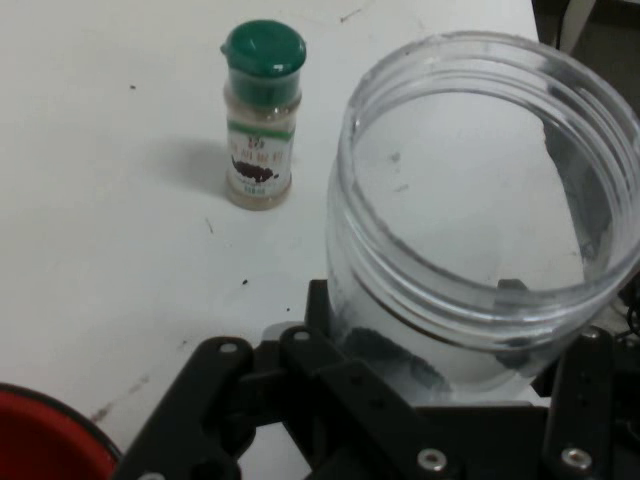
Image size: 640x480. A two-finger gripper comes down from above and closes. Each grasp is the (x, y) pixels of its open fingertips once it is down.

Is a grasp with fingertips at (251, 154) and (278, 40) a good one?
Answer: Yes

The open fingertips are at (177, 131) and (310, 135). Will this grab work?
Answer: No

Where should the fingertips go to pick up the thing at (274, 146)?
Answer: [[199, 92], [325, 97]]

